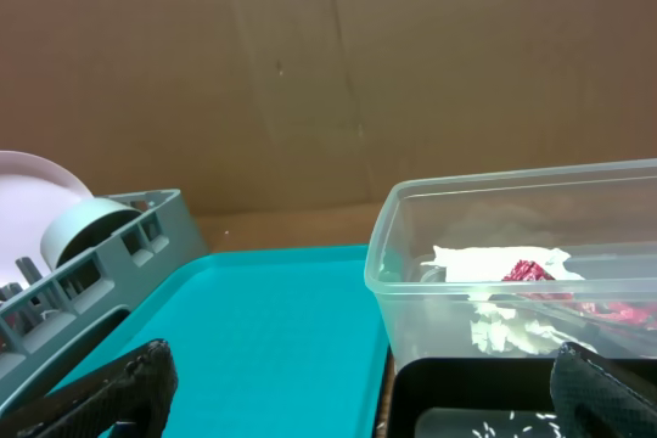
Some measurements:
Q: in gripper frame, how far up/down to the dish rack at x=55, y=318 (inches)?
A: down by 6.9 in
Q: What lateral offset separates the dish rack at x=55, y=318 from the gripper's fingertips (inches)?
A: left by 11.7 in
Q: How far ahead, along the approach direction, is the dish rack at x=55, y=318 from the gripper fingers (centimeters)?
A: about 22.9 cm
